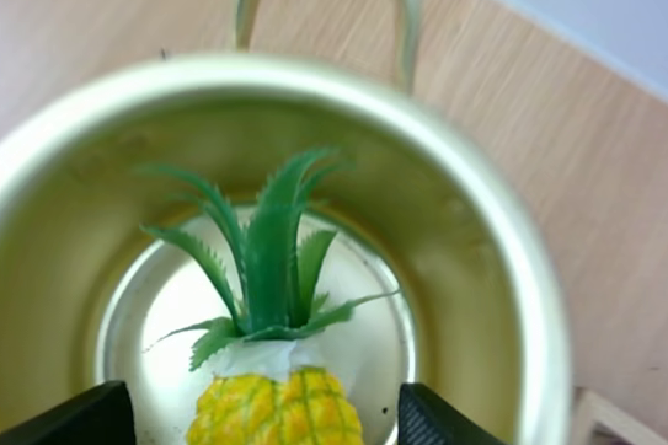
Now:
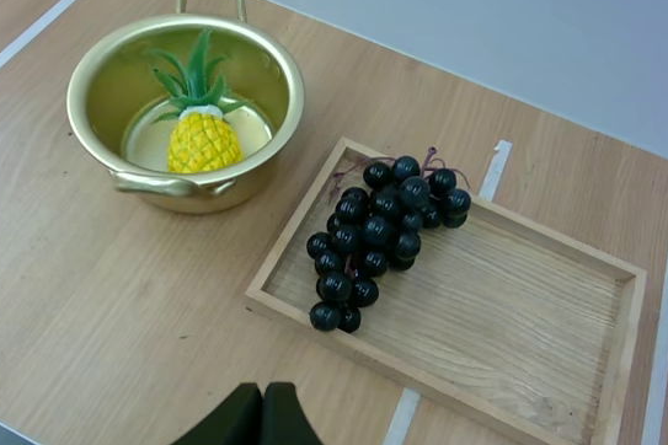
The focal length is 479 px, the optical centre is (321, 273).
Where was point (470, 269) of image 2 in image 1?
out of view
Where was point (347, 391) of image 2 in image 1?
out of view
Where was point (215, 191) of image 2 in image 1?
out of view
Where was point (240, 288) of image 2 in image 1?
out of view
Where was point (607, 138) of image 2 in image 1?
out of view
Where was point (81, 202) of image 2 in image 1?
out of view
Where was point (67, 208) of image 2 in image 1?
out of view
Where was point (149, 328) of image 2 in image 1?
out of view
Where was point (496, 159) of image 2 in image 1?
out of view
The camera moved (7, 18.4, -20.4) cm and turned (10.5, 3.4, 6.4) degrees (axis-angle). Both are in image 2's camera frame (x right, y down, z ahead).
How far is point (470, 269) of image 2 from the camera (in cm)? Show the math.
Match in image 1: out of view, so can't triangulate
Depth by eye ≈ 36.8 cm
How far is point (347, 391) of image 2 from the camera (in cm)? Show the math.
Match in image 1: out of view, so can't triangulate
Depth by eye ≈ 32.9 cm
